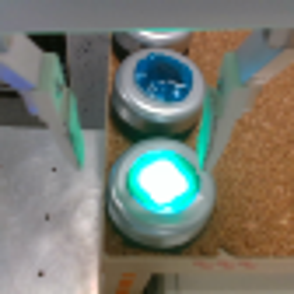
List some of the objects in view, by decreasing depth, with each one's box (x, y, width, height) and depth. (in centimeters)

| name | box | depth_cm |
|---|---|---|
| round silver button | [116, 32, 76, 20] | 30.0 |
| round silver button | [112, 49, 94, 84] | 26.4 |
| round silver button | [108, 136, 106, 112] | 21.8 |

